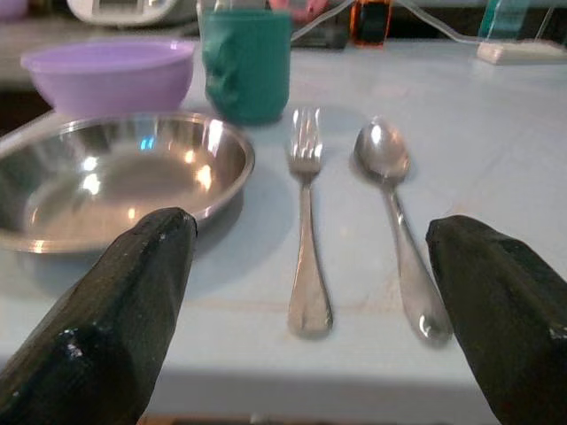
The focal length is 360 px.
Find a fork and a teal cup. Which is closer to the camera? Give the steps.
Fork: pixel (305, 221), depth ≈ 21.7 cm
Teal cup: pixel (245, 62), depth ≈ 29.7 cm
Comparison: 21.7 < 29.7
Answer: fork
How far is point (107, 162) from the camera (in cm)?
25.6
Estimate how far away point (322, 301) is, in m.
0.166
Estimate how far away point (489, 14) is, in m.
0.712
